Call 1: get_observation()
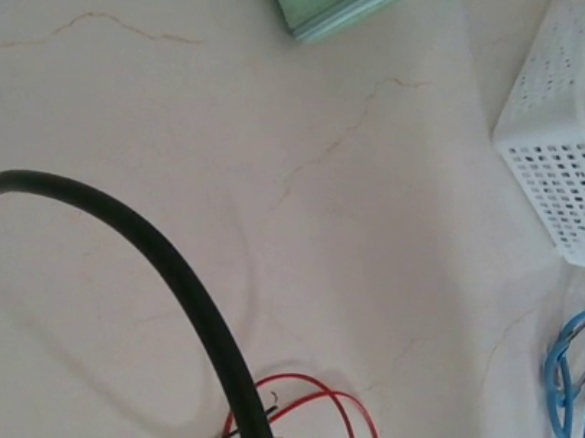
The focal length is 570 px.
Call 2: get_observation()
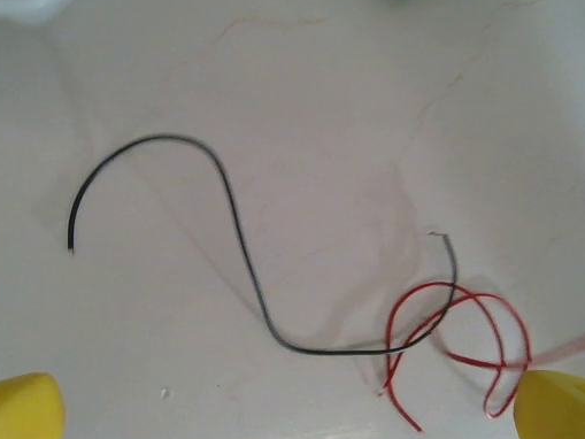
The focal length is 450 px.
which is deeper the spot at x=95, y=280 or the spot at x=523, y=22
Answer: The spot at x=523, y=22.
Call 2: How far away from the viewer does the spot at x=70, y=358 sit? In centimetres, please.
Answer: Roughly 25.5 cm.
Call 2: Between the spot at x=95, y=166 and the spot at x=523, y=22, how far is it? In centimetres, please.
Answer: Roughly 38.1 cm.
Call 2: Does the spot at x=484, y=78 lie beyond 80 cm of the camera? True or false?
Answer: False.
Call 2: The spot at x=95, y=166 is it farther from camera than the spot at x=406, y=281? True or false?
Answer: False.
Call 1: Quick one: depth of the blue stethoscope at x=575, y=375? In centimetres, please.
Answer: Roughly 61.6 cm.
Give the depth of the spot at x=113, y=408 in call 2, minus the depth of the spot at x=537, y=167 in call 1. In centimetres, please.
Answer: -27.2 cm.
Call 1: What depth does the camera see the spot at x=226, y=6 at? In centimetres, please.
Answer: Roughly 36.8 cm.
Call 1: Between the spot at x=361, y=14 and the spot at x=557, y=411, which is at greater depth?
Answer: The spot at x=557, y=411.
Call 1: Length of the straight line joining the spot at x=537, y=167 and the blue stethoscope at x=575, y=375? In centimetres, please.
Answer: Roughly 24.8 cm.
